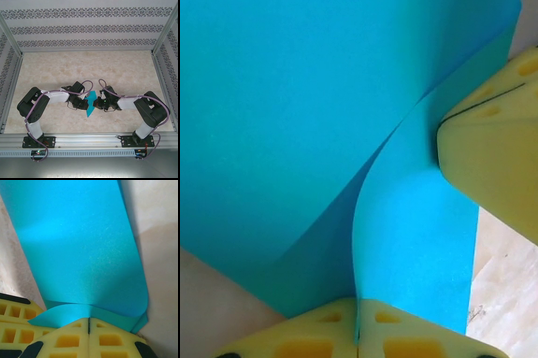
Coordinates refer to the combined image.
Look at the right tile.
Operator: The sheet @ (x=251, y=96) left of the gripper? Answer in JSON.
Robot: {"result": true}
